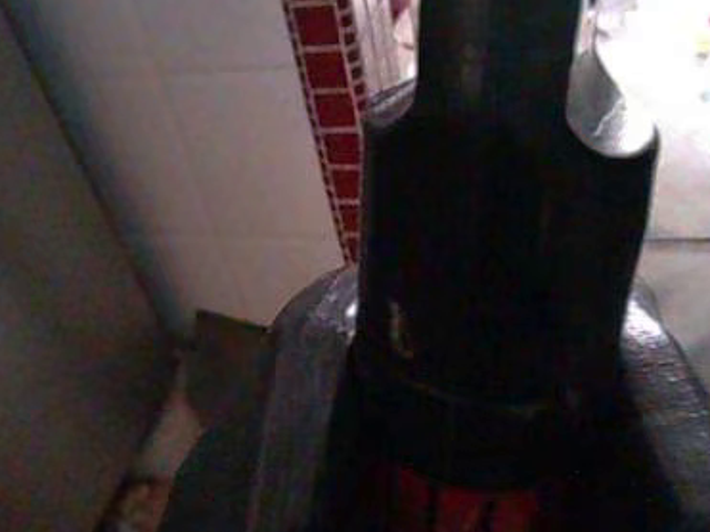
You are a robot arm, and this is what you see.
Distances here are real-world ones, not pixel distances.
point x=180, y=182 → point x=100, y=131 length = 4.4 in
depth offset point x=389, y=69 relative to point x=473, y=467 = 33.8 in
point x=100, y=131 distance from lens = 37.7 in
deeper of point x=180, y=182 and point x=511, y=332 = point x=180, y=182
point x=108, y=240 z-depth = 37.8 in
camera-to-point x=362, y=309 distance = 2.7 in
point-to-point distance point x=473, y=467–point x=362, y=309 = 0.7 in
